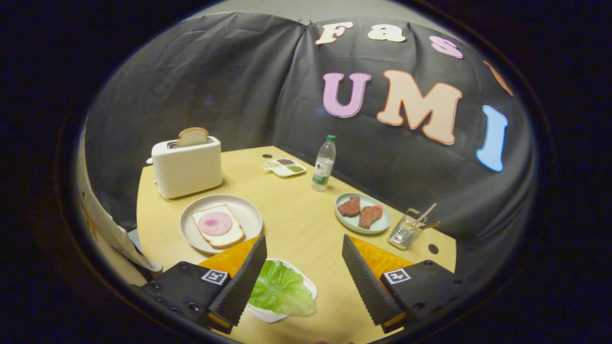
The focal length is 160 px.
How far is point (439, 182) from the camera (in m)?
0.482
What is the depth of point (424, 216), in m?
0.339
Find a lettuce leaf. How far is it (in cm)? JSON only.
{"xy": [279, 282], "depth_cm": 23.0}
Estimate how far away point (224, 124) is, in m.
0.843
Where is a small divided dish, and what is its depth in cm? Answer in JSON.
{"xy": [285, 167], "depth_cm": 67.0}
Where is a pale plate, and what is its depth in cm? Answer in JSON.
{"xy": [245, 211], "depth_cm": 37.8}
